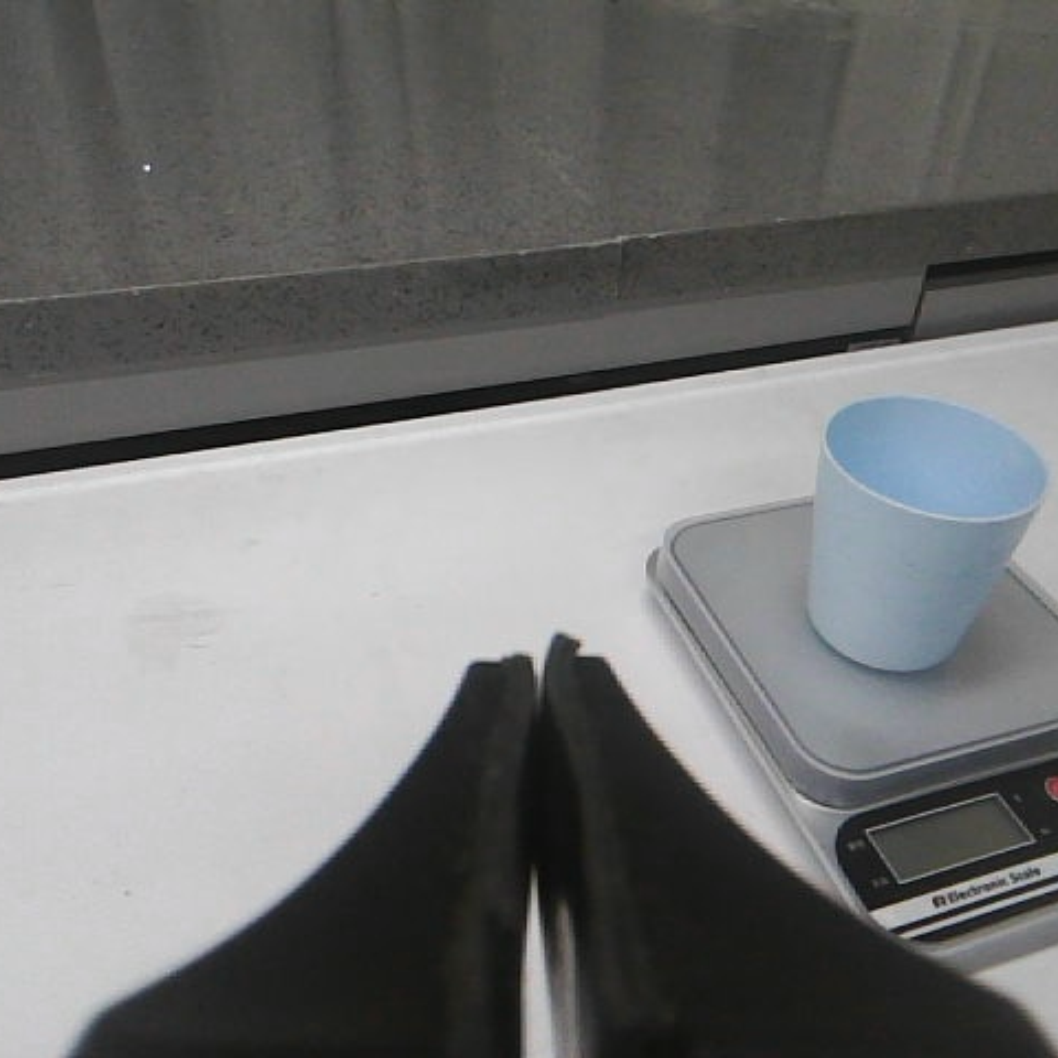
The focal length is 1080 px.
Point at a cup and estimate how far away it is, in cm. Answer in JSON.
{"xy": [922, 530], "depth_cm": 35.4}
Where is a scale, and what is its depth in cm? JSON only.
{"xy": [975, 728], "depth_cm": 39.0}
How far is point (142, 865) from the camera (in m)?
0.37
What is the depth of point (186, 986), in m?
0.06
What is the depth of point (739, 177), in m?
0.66
